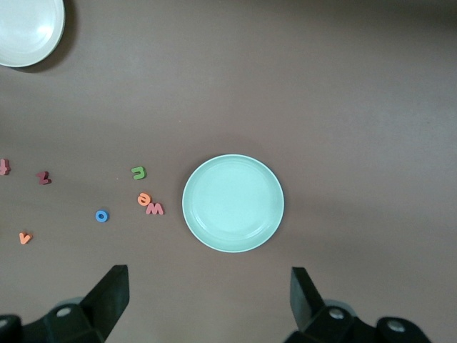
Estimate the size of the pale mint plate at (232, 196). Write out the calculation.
Real size ~ 19.9 cm
Edge pixels: (182, 203), (283, 203)
Apparent size = 283 - 182 = 101 px
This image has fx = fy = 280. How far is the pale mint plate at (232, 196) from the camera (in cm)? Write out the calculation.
Depth = focal length * real size / apparent size = 280 * 19.9 / 101 = 55.2 cm
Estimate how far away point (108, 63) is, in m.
0.530
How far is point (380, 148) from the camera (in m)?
0.540
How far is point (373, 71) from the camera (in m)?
0.517
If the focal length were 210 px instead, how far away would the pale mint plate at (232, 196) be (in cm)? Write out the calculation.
Depth = focal length * real size / apparent size = 210 * 19.9 / 101 = 41.4 cm
